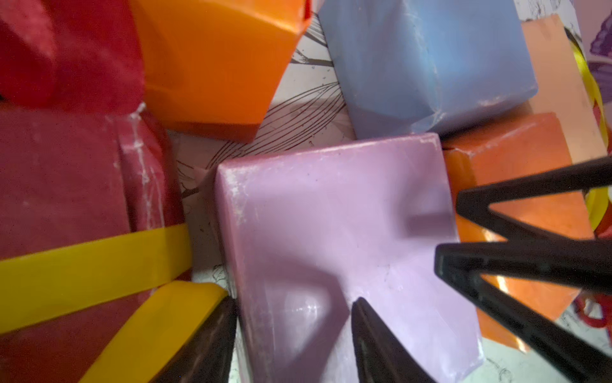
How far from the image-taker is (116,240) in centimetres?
7.5

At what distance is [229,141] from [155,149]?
80 mm

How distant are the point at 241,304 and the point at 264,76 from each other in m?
0.086

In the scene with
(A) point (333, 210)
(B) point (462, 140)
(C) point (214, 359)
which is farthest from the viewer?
(B) point (462, 140)

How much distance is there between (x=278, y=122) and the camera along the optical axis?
7.04 inches

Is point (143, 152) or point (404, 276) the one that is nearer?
point (143, 152)

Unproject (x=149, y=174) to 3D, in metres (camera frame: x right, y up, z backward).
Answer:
(-0.056, 0.005, -0.082)

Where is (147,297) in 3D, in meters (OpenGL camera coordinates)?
(-0.053, -0.037, -0.077)

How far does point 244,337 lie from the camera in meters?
0.084

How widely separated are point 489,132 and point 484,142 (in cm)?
2.5

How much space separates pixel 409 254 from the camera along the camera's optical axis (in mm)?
112

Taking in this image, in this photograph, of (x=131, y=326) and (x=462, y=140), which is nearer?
(x=131, y=326)

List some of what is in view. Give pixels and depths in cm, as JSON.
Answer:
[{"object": "light blue box", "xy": [423, 60], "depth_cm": 13.2}]

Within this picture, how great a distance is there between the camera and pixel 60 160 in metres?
0.070

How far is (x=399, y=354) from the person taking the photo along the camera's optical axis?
0.067 metres

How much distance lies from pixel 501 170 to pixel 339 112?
0.413ft

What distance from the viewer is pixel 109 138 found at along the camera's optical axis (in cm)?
7.5

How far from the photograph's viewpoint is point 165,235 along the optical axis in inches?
3.29
